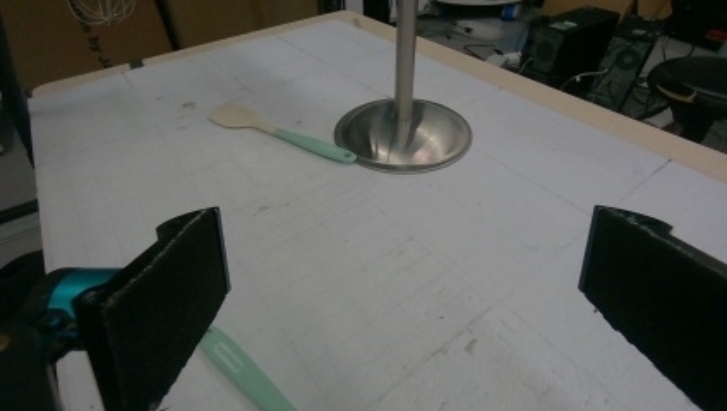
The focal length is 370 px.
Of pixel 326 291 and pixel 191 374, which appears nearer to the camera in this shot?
pixel 191 374

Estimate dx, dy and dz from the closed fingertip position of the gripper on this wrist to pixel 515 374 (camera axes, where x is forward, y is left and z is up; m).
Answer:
(0.101, -0.078, -0.091)

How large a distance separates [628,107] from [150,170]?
1858 mm

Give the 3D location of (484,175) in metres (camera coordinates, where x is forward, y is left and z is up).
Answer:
(0.347, -0.112, 0.027)

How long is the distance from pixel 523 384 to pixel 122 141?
17.66 inches

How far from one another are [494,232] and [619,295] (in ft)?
0.738

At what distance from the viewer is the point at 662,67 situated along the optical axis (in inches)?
38.06

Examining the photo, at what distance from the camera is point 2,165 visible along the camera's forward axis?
1441mm

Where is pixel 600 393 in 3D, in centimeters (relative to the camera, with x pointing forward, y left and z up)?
(20.4, -13.1, -10.4)

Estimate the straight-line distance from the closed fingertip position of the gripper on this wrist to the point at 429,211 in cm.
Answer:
20.7

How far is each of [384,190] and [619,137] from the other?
25.8 centimetres

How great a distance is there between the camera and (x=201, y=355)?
0.227 metres

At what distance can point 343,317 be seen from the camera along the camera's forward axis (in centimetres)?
24.4

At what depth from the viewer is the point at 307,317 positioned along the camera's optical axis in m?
0.245

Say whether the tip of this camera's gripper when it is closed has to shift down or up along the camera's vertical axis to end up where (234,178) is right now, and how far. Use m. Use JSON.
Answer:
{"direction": "up", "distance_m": 0.031}

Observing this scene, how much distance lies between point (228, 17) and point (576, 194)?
6.089 feet

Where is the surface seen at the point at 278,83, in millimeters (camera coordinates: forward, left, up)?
(508, 116, 166)

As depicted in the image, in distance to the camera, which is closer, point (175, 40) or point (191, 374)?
point (191, 374)

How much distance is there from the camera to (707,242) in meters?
0.279

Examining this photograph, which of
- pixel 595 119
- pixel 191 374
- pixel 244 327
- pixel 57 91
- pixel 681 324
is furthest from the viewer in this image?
pixel 57 91

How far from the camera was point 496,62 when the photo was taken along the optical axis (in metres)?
1.864

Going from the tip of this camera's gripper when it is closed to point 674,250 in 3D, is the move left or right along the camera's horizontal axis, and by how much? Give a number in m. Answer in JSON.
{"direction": "right", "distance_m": 0.045}

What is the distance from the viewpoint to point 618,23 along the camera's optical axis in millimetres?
1455

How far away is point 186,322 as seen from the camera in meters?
0.072

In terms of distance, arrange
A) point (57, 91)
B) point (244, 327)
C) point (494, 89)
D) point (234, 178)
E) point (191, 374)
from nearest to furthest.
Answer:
point (191, 374)
point (244, 327)
point (234, 178)
point (494, 89)
point (57, 91)

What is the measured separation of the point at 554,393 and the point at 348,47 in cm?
54.7

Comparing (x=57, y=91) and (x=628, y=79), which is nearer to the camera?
(x=57, y=91)
